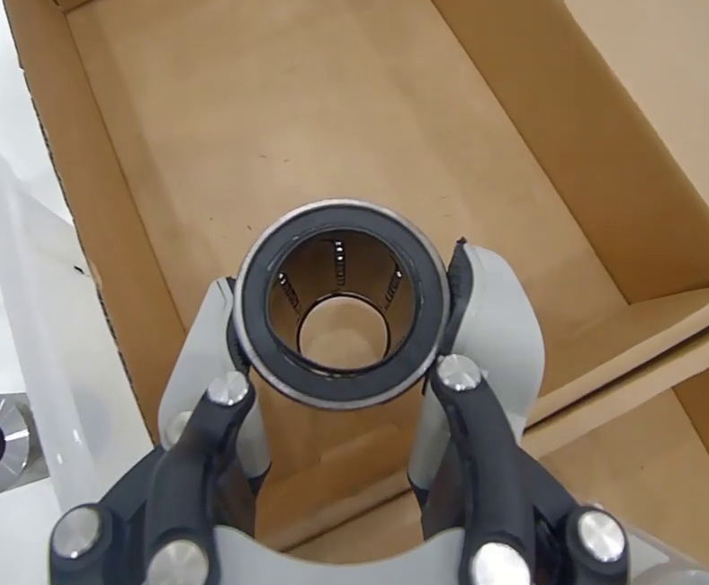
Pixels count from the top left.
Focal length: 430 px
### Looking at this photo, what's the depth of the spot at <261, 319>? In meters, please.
around 0.105 meters

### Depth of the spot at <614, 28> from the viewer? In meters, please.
around 0.168 meters

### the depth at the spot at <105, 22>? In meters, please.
around 0.245 meters

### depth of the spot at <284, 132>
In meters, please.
around 0.228 meters

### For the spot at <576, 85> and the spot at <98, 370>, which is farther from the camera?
the spot at <576, 85>

